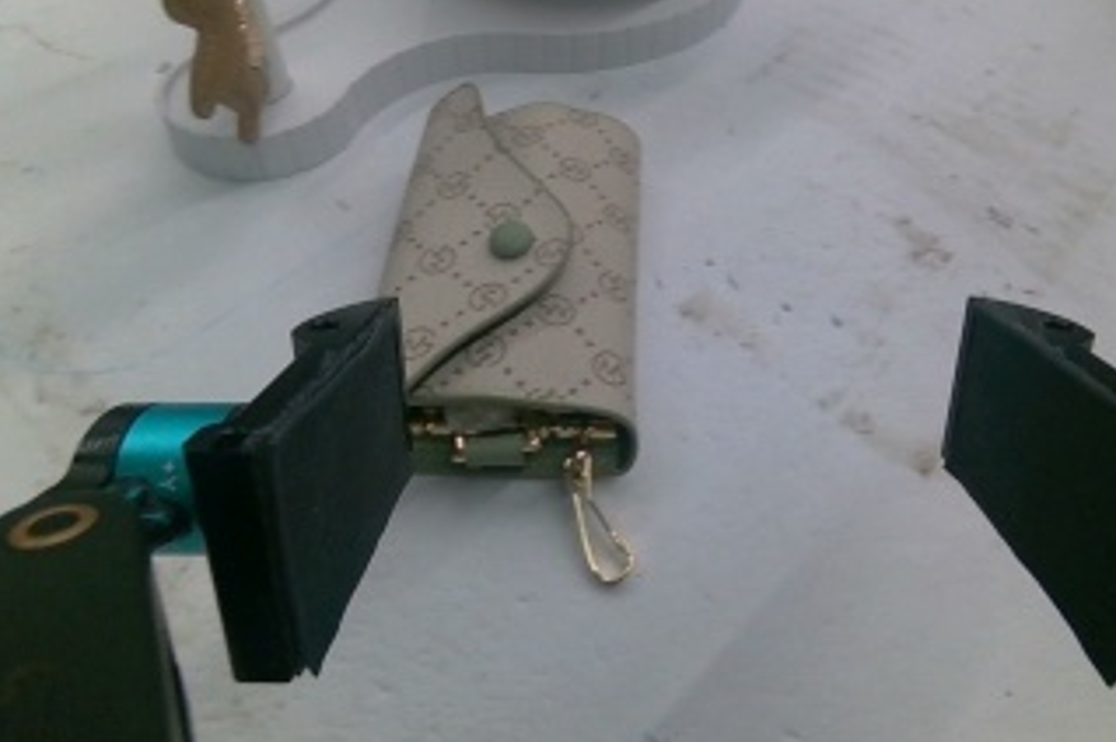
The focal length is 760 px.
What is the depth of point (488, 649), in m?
0.149
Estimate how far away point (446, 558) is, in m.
0.160
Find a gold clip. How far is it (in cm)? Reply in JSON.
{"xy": [578, 467], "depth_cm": 16.5}
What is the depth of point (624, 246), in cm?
19.2
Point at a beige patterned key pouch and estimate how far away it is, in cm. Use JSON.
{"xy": [512, 274], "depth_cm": 16.9}
